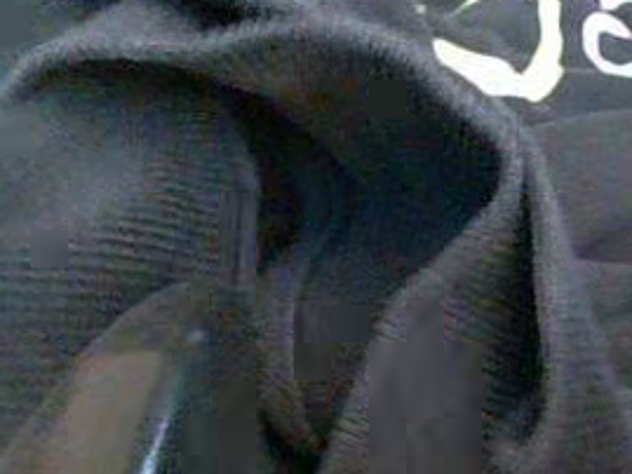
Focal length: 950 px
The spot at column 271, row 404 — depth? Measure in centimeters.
11.5

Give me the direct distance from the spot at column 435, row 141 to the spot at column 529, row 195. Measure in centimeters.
1.4

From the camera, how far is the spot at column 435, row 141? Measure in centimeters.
11.0

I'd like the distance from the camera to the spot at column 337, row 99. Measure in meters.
0.110

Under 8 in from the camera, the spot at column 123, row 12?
Yes

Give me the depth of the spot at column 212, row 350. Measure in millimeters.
83

